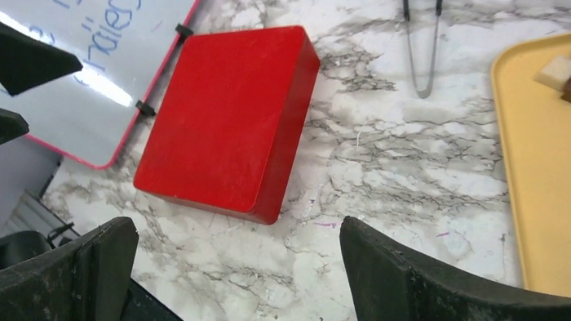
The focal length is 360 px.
| side offset the yellow tray at (546, 125) | right: 11.7 in |
| distance, fingertips to the red box at (222, 145) | 11.7 in |
| fingertips to the yellow tray at (546, 125) along approach axis | 7.1 in |
